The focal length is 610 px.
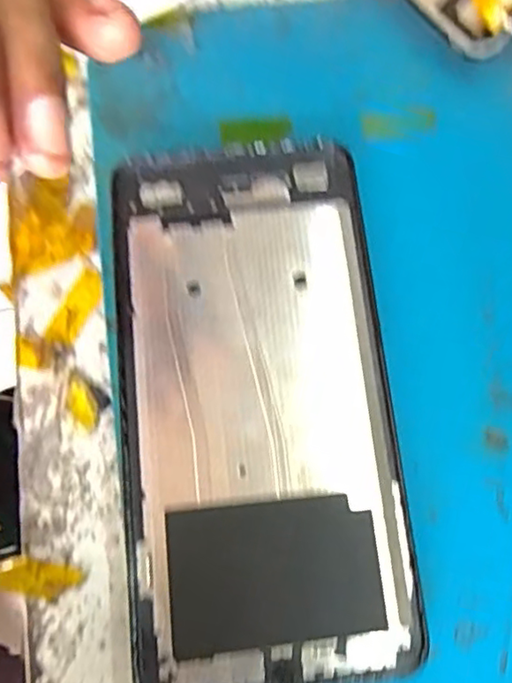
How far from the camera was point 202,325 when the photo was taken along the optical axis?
186mm

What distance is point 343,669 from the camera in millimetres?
135

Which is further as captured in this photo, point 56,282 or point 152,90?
point 152,90

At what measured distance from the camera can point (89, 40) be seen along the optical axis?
0.15 metres

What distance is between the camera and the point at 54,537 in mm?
167

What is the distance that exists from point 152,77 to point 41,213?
6.0 centimetres

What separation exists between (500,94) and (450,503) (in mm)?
136

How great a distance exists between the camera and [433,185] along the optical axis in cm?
20.7

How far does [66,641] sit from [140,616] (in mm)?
22

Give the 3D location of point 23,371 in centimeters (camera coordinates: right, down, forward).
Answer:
(-6.6, 1.2, 19.2)

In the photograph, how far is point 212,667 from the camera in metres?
0.14

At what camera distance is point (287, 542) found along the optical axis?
0.15 meters

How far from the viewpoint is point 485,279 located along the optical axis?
0.621ft

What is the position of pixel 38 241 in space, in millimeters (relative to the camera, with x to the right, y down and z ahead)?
(-65, -26, 215)

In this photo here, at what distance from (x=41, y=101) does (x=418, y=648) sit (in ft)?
0.46

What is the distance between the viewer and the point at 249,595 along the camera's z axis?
0.15 m

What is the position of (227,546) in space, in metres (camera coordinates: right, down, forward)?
(-0.008, 0.054, 0.154)

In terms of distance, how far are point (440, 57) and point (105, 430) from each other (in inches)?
6.25

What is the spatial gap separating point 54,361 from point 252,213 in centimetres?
7.3
